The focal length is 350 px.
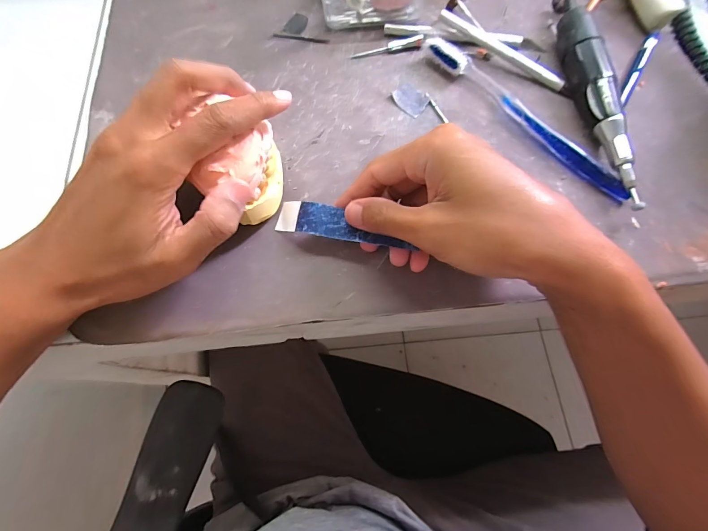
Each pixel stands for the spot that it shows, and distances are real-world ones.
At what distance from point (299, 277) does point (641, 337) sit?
0.18 metres

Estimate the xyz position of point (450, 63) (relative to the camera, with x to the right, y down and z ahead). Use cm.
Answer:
(7.6, -15.9, 27.6)

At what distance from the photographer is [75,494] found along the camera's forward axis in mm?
624

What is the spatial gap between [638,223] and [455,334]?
77.9 centimetres

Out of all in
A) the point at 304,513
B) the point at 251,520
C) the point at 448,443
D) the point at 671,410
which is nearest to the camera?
the point at 671,410

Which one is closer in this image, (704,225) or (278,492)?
(704,225)

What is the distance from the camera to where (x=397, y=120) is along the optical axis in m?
0.27

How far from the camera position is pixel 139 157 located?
0.17 m

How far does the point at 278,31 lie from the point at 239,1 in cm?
5.3

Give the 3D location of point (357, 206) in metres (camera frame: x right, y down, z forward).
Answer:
(0.002, -0.035, 0.210)

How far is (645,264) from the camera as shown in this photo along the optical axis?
240 mm

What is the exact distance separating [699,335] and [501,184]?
53.29 inches

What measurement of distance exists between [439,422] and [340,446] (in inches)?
7.71

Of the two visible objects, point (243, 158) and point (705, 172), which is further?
point (705, 172)

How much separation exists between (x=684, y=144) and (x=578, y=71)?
0.315 feet

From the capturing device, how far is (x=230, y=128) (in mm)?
179

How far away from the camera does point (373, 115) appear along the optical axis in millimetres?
272

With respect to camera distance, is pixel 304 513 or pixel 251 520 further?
pixel 251 520

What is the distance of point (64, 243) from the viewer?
0.576ft

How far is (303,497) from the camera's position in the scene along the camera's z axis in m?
0.38

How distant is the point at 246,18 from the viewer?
0.996 feet

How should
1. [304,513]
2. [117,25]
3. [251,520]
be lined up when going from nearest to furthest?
[117,25], [304,513], [251,520]

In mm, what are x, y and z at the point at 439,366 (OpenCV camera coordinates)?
(244, 287, 990)
